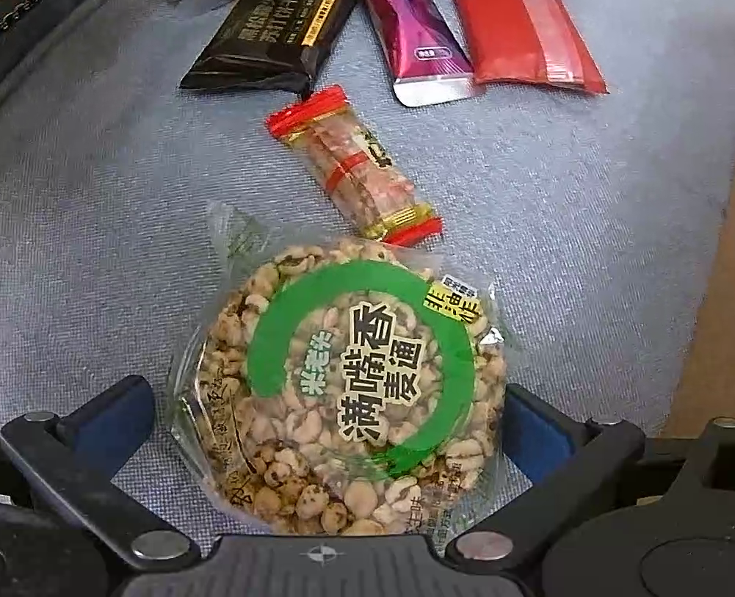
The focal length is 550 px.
What's the distance to the spot at (48, 396) from the camera position?
Options: 15 cm | 33 cm
15 cm
Is the spot at (133, 307) nearer the camera than the spot at (382, 19), or is it the reverse?
Options: the spot at (382, 19) | the spot at (133, 307)
the spot at (133, 307)
Does the camera see the grey cushion @ (36, 221) from a shorter distance than the spot at (371, 314)?
Options: No | Yes
No
Given 12 cm, is the spot at (612, 120) nearer the camera than that?
Options: Yes | No
No
Give me the range from the camera to the spot at (224, 396).
Options: 12 cm | 7 cm | 34 cm | 20 cm
12 cm
Please estimate how far the grey cushion @ (36, 221) lies from the spot at (133, 307).
Options: 12 cm | 5 cm
5 cm
